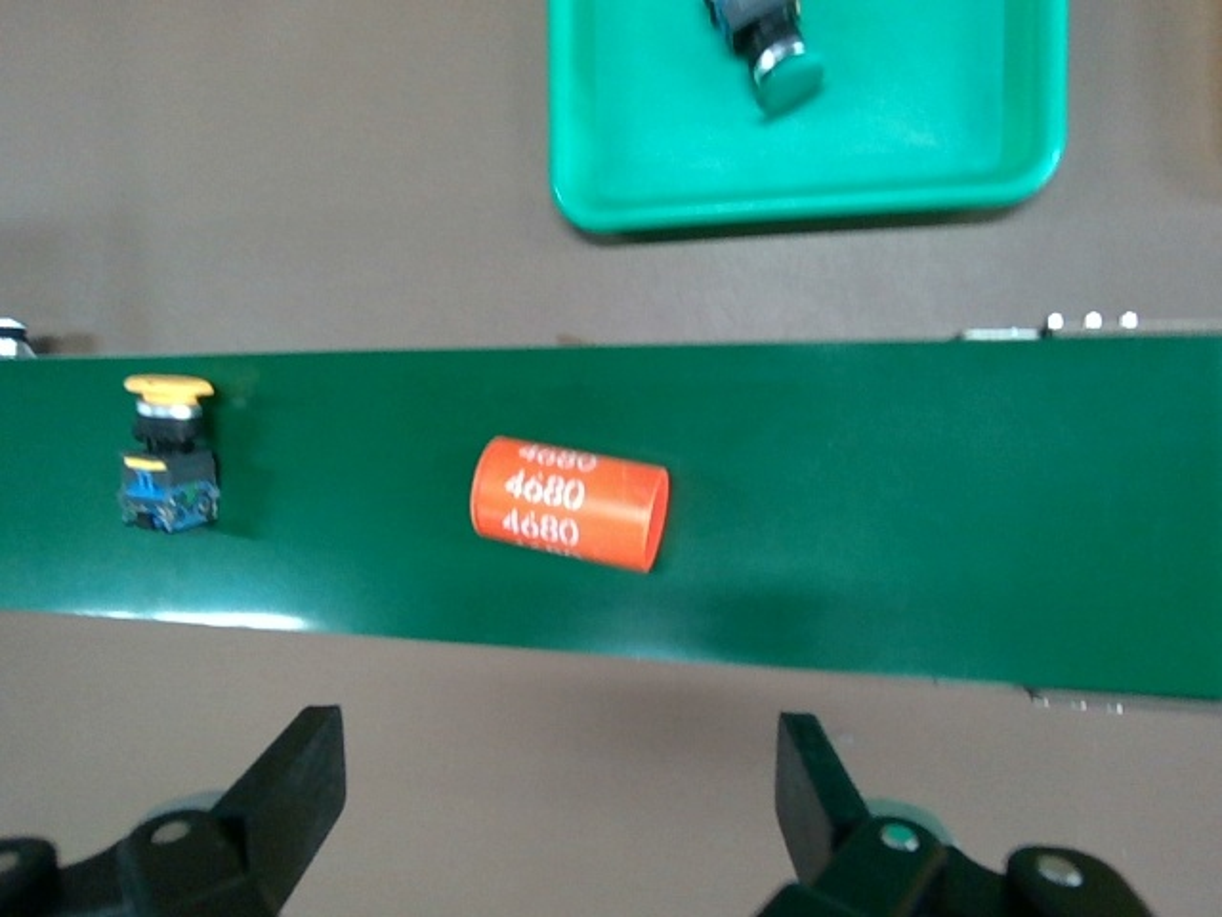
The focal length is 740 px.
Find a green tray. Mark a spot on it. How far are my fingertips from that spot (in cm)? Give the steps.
Where the fingertips would meet: pixel (567, 731), depth ≈ 16.4 cm
Green tray: pixel (940, 109), depth ≈ 37.6 cm
Forward = object depth - fingertip depth = 37.6 - 16.4 = 21.2 cm
Right of the fingertips ≈ 17.7 cm
Down from the fingertips ≈ -24.0 cm
Straight-line distance = sqrt(forward^2 + right^2 + down^2) = sqrt(21.2^2 + 17.7^2 + (-24.0)^2) = 36.6 cm
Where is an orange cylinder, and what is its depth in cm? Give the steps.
Position in the image: (545, 497)
Opposite edges: (474, 483), (663, 522)
Span in pixels = sqrt((663 - 474)^2 + (522 - 483)^2) = 193 px
Real span ≈ 8.5 cm
Depth = focal length * real span / span in pixels = 740 * 8.5 / 193 = 32.6 cm
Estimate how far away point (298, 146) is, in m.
0.457
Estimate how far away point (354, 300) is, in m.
0.455
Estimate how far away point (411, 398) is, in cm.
37.1
